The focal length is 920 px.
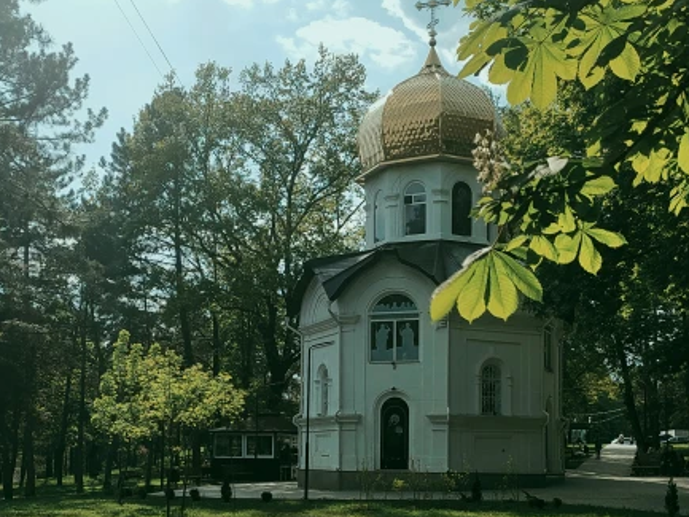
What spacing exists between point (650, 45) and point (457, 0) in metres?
1.48

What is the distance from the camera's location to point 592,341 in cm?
2834

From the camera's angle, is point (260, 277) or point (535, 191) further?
point (260, 277)

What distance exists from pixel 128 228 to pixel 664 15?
42343mm

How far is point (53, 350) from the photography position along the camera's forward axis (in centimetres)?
4068

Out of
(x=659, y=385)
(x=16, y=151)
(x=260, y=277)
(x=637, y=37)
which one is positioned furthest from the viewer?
(x=659, y=385)

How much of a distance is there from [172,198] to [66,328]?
799 cm

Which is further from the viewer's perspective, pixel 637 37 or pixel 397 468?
pixel 397 468

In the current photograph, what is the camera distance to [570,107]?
2360cm

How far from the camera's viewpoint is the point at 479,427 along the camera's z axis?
29.9 meters

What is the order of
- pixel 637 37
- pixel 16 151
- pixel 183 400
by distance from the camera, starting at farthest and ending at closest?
pixel 183 400 > pixel 16 151 > pixel 637 37

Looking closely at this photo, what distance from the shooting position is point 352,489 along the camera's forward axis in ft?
98.1

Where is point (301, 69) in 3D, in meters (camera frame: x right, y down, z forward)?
(-2.08, -9.08, 44.60)

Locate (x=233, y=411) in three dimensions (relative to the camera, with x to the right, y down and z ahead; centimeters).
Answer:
(-375, 514, 3059)

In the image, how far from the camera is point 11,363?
1304 inches

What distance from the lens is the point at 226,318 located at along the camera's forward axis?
49.2 metres

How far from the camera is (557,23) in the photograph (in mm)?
3484

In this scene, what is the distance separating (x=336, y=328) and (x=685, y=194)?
80.7 ft

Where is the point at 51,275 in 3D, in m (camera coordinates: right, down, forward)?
(-12.29, 0.74, 38.20)

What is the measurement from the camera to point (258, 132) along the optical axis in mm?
43900

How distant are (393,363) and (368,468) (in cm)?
355

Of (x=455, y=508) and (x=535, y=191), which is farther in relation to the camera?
(x=455, y=508)

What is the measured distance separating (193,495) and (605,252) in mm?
13139
